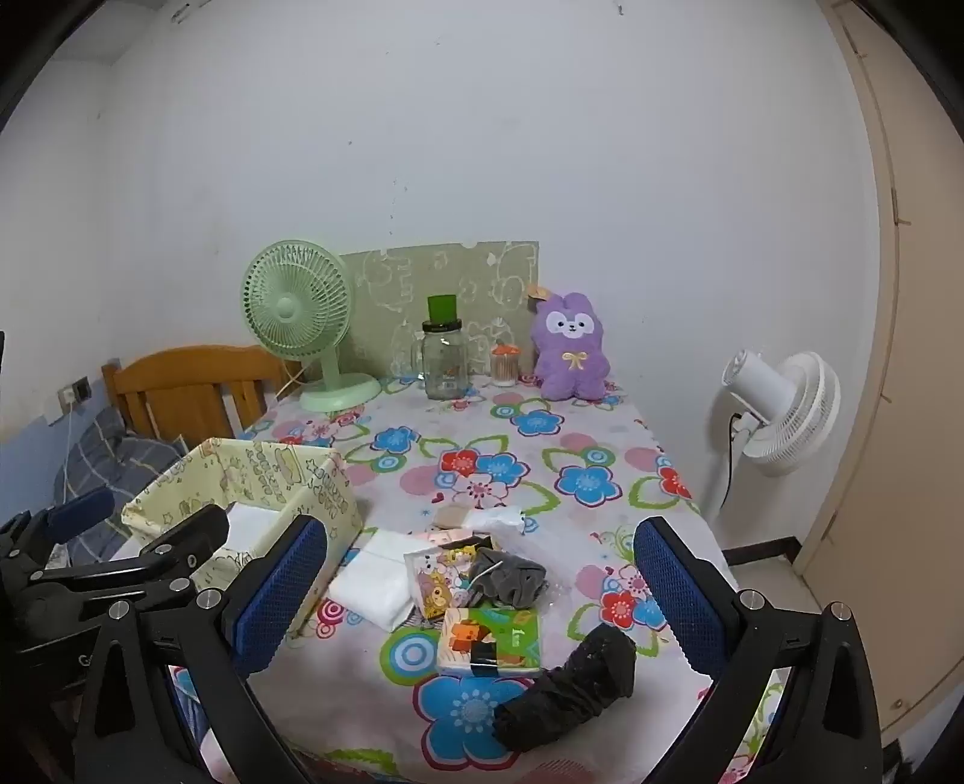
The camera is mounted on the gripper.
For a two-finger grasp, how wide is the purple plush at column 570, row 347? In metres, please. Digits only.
0.125
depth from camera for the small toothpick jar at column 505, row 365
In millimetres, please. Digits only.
711
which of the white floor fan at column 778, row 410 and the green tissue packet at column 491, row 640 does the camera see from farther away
white floor fan
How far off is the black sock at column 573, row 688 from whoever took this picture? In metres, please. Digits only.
0.179
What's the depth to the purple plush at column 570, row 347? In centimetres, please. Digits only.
64.5
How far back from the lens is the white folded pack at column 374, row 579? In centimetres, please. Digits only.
27.7
